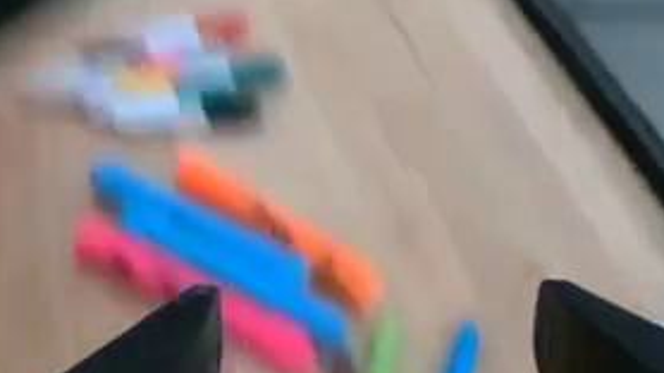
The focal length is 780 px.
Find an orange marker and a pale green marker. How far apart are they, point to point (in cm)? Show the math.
Orange marker: pixel (349, 280), depth: about 38.0 cm
Pale green marker: pixel (385, 335), depth: about 36.7 cm
Offset in the image plane: about 2.9 cm
Depth offset = 38.0 - 36.7 = 1.3 cm
Straight-line distance = sqrt(offset in the image plane^2 + depth offset^2) = sqrt(2.9^2 + 1.3^2) = 3.2 cm
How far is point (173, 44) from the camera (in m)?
0.47
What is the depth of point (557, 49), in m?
0.58
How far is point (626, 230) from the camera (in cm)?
46.9
